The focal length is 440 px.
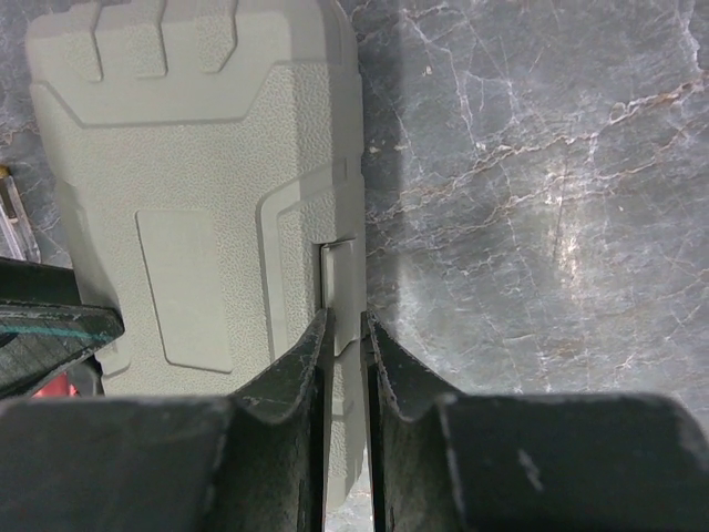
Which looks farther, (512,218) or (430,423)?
(512,218)

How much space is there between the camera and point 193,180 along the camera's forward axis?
0.487 feet

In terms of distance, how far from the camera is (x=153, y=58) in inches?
5.31

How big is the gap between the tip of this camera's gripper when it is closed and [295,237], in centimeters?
3.3

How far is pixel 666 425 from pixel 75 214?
0.191 metres

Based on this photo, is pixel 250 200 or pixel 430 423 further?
pixel 250 200

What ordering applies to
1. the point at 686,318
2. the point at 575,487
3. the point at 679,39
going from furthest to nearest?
the point at 686,318
the point at 679,39
the point at 575,487

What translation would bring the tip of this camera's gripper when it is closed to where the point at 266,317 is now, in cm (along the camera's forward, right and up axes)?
(0.9, -2.9, -0.1)

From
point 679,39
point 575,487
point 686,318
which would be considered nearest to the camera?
point 575,487

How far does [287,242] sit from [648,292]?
0.134m

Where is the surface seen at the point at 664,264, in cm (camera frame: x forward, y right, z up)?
(15.6, 11.3, 0.1)

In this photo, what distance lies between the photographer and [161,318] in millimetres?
171

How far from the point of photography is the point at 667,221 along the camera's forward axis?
0.496ft

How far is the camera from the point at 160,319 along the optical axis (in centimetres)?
17.2

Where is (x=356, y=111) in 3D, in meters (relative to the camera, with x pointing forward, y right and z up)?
(0.149, 0.001, 0.054)

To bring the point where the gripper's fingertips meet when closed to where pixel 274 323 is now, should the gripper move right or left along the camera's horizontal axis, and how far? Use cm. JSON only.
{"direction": "left", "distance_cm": 2.6}

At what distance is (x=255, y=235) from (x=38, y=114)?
0.310 feet

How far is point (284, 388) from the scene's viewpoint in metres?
0.082

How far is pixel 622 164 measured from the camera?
150 millimetres

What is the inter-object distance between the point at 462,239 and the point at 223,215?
9.2 cm

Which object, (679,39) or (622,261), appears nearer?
(679,39)

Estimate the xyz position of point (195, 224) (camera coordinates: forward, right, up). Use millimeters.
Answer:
(154, -56, 15)

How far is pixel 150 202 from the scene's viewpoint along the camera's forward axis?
0.510ft

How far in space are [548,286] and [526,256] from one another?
0.049ft

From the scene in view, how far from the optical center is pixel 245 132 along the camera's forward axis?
0.139 meters

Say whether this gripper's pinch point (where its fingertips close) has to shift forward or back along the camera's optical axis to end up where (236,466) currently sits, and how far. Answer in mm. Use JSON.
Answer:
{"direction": "back", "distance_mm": 114}
